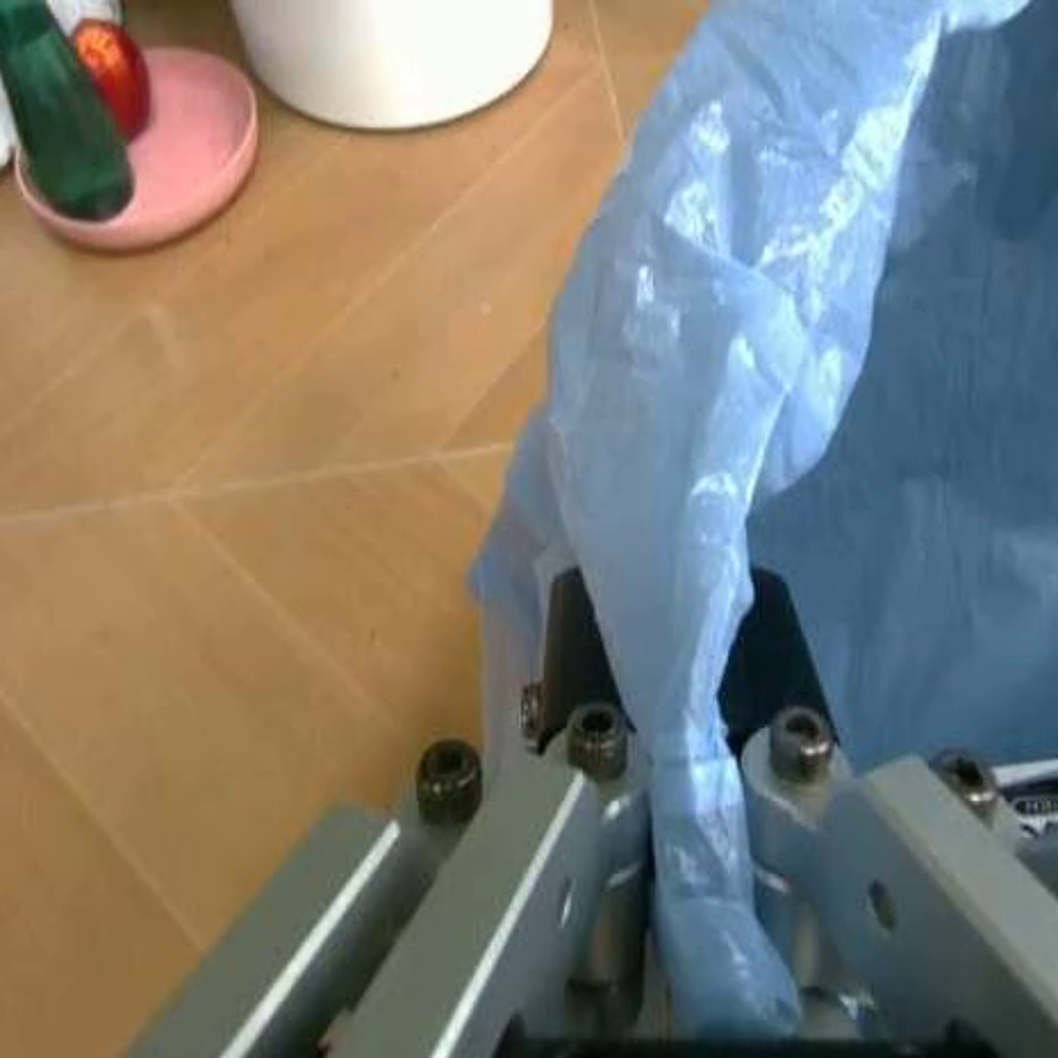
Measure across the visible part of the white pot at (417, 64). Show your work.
Real size ≈ 27.9 cm
Opposite edges: (253, 64), (533, 64)
Size in the image = 533 - 253 = 280 px
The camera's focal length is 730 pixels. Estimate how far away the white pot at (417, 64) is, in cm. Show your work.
Depth = focal length · real size / size in the image = 730 · 27.9 / 280 = 72.7 cm
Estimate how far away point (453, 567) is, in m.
0.520
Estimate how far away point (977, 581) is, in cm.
21.0
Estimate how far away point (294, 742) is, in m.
0.461
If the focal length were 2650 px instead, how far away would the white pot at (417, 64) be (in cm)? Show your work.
Depth = focal length · real size / size in the image = 2650 · 27.9 / 280 = 264.1 cm
